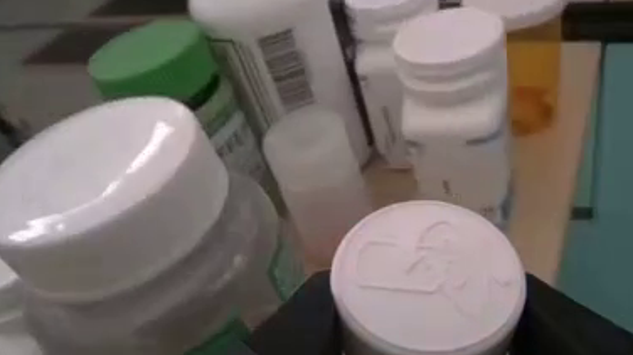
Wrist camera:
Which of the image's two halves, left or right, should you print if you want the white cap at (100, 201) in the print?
left
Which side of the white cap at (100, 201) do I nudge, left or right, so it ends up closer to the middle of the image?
left
